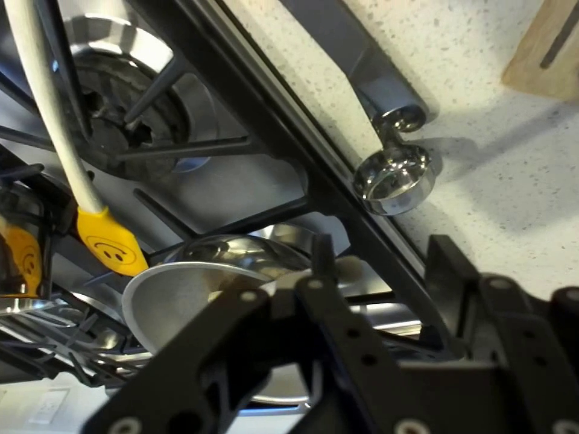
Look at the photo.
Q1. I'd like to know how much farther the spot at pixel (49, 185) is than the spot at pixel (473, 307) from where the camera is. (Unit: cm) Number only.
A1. 28.8

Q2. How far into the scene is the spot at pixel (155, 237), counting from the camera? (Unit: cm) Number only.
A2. 50.1

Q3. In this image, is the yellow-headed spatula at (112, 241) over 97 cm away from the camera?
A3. No.

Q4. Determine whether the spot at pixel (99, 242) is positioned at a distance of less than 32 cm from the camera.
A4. No.

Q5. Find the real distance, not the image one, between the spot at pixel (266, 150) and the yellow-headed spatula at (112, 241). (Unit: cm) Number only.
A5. 20.3

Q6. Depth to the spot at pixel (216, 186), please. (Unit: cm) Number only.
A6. 44.6

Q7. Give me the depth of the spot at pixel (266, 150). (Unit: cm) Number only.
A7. 29.7

